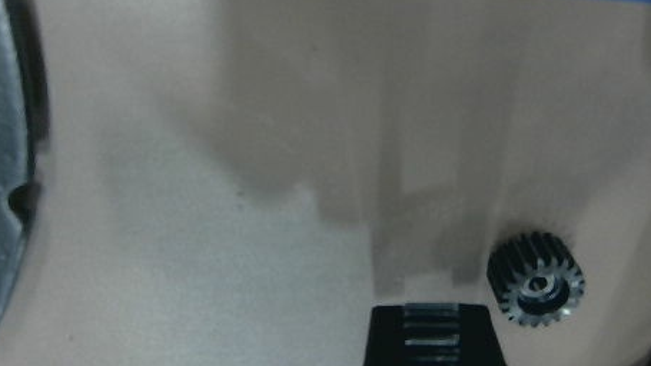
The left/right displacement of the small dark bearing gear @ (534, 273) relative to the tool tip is 25 mm to the right.
